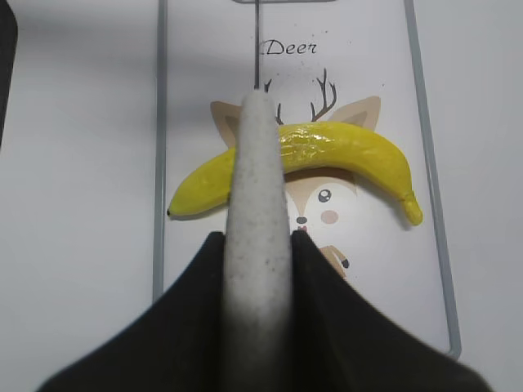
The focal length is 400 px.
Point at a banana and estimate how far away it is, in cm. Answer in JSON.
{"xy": [327, 156], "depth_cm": 29.3}
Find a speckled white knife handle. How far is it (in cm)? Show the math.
Location: (257, 205)
Opposite edges: (225, 240), (290, 240)
Span in pixels = 290 − 225 = 65 px
Real span ≈ 1.7 cm
Depth = focal length × real span ÷ span in pixels = 400 × 1.7 ÷ 65 = 10.5 cm
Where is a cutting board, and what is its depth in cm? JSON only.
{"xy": [205, 73], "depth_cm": 34.2}
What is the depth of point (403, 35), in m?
0.347
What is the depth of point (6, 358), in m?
0.298
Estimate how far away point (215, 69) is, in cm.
34.3
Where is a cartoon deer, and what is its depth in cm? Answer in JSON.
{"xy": [327, 197], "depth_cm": 31.6}
